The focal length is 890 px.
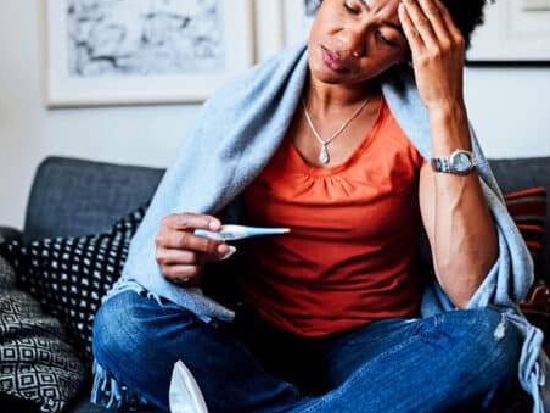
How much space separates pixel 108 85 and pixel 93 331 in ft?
3.06

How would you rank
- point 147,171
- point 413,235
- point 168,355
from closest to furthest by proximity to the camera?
point 168,355 < point 413,235 < point 147,171

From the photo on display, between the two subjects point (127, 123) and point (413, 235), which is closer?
point (413, 235)

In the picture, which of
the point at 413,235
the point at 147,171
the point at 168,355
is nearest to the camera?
the point at 168,355

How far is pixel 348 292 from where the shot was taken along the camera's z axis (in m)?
1.67

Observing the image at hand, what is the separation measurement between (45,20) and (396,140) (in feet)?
3.83

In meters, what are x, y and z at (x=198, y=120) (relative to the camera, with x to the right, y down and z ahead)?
(-0.15, -0.17, 1.72)

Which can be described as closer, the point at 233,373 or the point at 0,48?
the point at 233,373

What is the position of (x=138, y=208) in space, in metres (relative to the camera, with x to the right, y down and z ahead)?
(-0.31, 0.01, 2.01)

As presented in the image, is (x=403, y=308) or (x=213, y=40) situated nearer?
(x=403, y=308)

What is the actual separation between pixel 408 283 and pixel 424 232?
0.81 feet

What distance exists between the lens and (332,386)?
1.60m

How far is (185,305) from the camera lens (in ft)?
4.84

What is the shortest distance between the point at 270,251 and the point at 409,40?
468mm

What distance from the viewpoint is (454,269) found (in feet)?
5.12

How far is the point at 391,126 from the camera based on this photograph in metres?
1.69

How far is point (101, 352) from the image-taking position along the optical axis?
150 cm

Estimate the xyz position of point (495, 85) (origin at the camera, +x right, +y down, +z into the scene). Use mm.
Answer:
(591, -322, 2394)

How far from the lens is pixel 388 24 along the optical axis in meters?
1.53

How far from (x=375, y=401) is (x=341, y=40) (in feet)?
1.98

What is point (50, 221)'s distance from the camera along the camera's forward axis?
2072 mm

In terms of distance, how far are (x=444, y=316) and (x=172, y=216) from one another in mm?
474

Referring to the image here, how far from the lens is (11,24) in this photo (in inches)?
94.4
